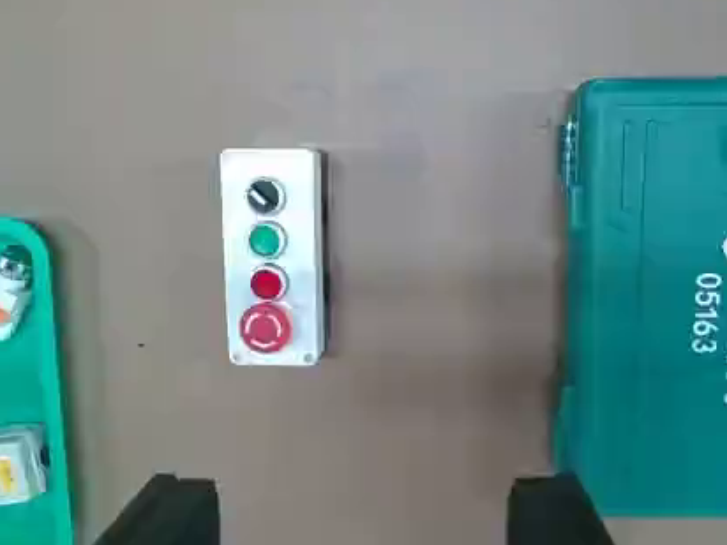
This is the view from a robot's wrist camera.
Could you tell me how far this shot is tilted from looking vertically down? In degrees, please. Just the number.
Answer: 12
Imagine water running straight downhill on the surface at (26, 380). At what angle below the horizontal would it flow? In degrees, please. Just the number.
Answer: 0
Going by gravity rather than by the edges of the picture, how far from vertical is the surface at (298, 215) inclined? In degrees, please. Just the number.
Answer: 84
